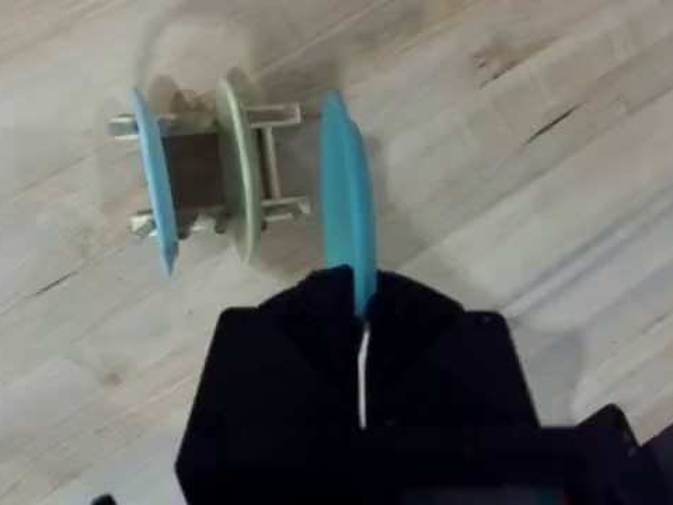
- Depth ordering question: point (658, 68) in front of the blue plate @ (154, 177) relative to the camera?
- No.
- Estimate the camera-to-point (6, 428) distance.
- Approximately 39.7 centimeters.
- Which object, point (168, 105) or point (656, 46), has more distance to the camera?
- Point (656, 46).
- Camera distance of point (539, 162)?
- Approximately 42.8 centimeters.
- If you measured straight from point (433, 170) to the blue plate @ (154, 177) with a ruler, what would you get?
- Approximately 22.8 centimeters.
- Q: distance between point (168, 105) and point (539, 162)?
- Approximately 29.8 centimeters.
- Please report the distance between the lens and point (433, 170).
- Approximately 41.3 centimeters.
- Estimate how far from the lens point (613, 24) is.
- Approximately 41.2 centimeters.
